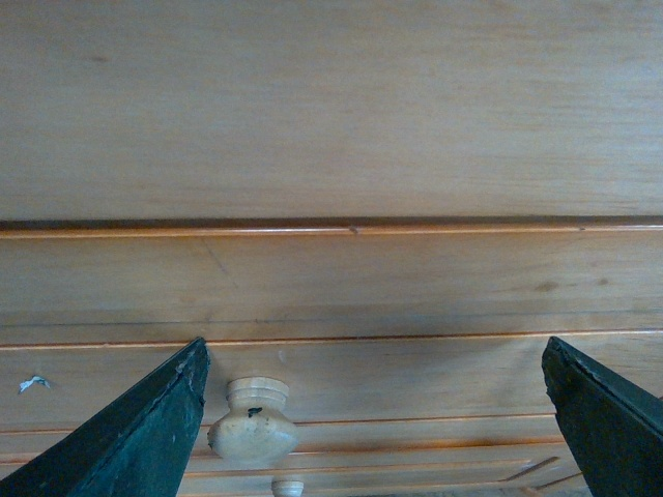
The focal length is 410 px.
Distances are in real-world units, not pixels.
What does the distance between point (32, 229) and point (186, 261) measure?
0.081ft

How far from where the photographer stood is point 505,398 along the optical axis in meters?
0.138

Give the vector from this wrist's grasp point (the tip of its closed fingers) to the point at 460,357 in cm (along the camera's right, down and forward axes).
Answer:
(2.7, 0.6, 1.2)

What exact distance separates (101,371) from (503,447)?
183 millimetres

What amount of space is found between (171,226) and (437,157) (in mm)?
44

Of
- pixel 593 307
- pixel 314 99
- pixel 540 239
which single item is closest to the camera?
pixel 314 99

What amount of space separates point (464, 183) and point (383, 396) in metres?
0.086

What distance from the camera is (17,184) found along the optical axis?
2.40 inches

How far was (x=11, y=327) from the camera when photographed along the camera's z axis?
0.089 metres

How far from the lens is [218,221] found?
6.7cm

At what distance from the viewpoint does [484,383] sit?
12.7 cm

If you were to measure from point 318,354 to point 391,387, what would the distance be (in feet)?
0.107

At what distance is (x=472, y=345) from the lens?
0.352 ft

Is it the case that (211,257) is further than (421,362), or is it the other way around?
(421,362)

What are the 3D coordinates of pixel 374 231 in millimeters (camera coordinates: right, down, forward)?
(7, -4, 71)

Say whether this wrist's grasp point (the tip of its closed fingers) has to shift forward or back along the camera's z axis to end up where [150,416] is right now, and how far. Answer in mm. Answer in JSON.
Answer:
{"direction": "back", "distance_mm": 27}

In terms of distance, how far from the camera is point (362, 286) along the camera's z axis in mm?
82

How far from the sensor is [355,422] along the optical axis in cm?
15.2

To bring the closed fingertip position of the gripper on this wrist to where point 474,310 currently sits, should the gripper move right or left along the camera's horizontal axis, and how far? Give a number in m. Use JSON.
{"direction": "right", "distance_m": 0.024}

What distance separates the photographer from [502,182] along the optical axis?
65 millimetres

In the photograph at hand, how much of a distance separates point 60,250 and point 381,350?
0.074m

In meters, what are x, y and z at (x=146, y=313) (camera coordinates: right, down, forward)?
(-0.040, 0.013, 0.088)

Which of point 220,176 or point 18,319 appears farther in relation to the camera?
point 18,319

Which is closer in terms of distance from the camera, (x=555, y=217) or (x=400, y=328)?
(x=555, y=217)

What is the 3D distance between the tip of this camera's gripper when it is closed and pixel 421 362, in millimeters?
22

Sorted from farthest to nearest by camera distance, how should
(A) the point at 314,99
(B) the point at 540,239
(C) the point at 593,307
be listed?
1. (C) the point at 593,307
2. (B) the point at 540,239
3. (A) the point at 314,99

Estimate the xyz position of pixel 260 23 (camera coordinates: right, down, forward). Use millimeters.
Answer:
(-8, -27, 48)
